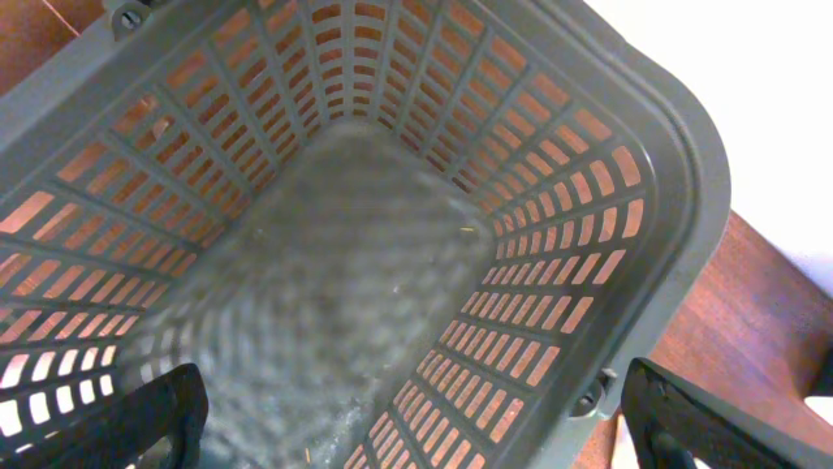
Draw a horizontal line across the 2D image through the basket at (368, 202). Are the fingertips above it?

No.

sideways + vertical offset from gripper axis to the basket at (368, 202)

Move 5.3 centimeters left and 9.4 centimeters down.

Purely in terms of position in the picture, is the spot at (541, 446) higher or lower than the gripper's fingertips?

The spot at (541, 446) is lower in the picture.

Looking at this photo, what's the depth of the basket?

It's 44.9 centimeters away.

